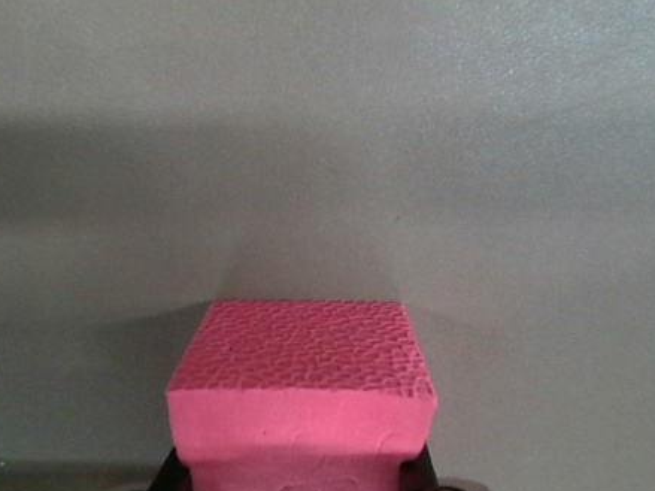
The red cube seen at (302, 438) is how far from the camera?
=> 124 mm.
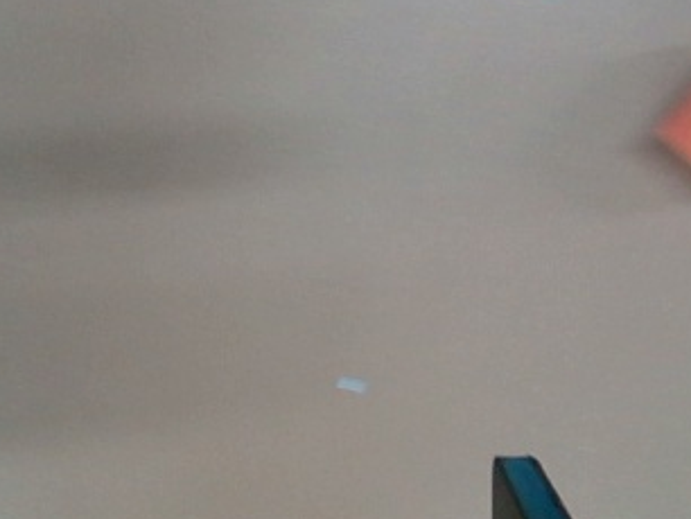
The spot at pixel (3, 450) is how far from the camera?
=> 484 mm.
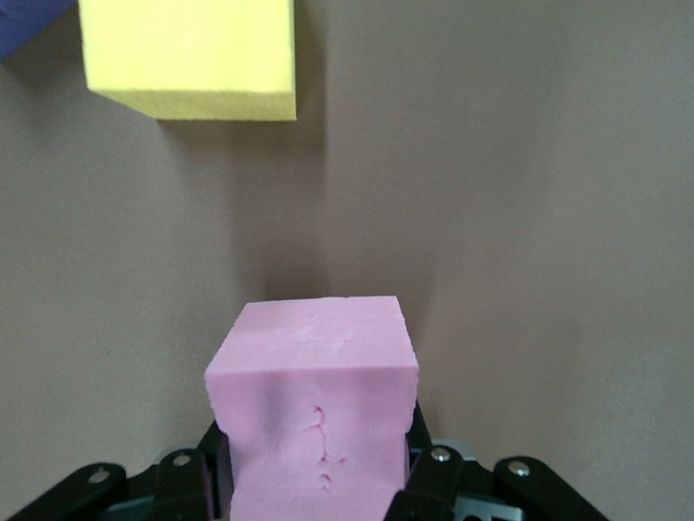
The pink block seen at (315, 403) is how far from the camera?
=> 118 mm.
